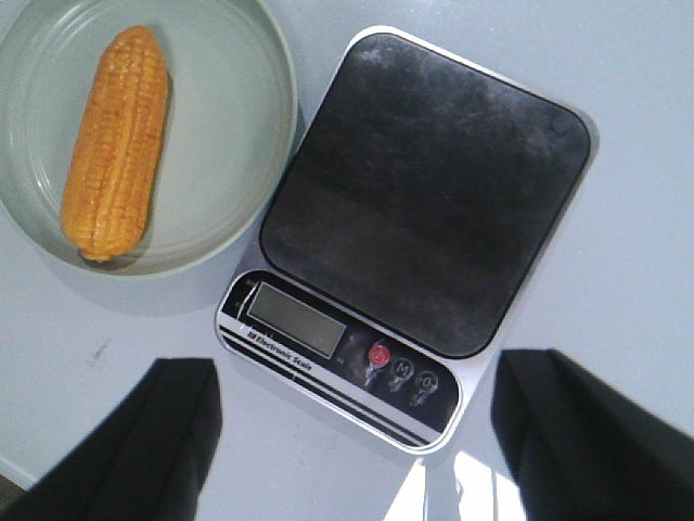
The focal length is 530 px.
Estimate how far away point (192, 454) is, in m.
0.093
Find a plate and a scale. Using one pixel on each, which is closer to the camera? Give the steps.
Plate: pixel (230, 129), depth ≈ 33.0 cm
Scale: pixel (432, 176), depth ≈ 28.1 cm
Depths: 28.1 < 33.0
Closer: scale
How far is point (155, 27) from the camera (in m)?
0.340
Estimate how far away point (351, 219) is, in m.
0.285
